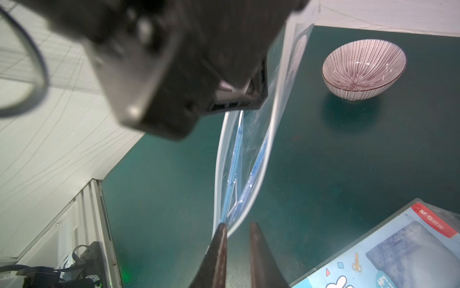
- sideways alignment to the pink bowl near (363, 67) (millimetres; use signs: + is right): +242
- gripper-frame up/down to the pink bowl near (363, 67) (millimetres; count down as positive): -66
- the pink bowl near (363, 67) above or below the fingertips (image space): above
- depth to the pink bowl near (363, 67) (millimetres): 311
